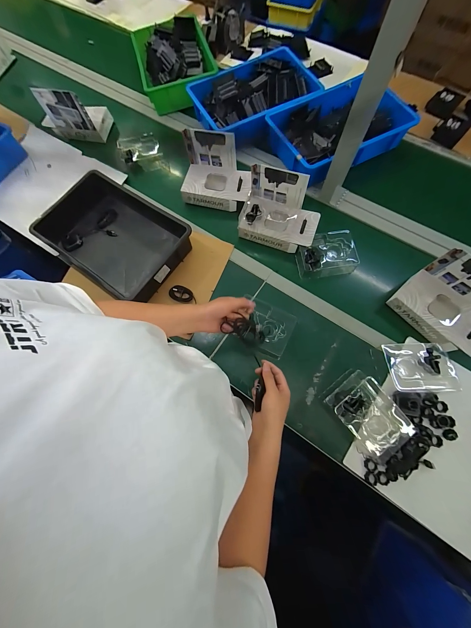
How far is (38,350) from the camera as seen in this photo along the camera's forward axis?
19.6 centimetres

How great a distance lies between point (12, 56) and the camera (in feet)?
3.578

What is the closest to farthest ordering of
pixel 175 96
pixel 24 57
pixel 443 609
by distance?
1. pixel 443 609
2. pixel 175 96
3. pixel 24 57

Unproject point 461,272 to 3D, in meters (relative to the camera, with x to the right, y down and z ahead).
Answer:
(0.548, -0.101, 0.562)

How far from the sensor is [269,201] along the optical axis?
0.696 meters

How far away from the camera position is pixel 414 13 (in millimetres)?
401

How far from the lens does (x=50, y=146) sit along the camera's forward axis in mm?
889

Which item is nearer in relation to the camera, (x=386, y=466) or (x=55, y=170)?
(x=386, y=466)

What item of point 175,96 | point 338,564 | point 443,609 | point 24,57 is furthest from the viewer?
point 24,57

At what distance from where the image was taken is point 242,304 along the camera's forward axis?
1.523 feet

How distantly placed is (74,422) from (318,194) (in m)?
0.853

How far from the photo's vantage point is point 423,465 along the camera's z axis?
0.539 metres

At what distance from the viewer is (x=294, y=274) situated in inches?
27.96

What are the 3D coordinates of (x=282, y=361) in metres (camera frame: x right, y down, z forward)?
(0.128, 0.126, 0.631)

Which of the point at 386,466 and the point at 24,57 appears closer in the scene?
the point at 386,466

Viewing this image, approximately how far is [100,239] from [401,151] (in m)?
1.108

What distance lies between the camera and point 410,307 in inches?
24.02

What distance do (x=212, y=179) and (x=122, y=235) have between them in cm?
35.1

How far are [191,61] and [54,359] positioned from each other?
127.6 cm

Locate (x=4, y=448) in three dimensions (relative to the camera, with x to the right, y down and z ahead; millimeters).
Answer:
(-145, 84, 148)

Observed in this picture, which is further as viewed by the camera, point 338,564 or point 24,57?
point 24,57

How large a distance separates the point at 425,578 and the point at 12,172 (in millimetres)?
1737

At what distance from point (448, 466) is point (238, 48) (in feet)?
5.407
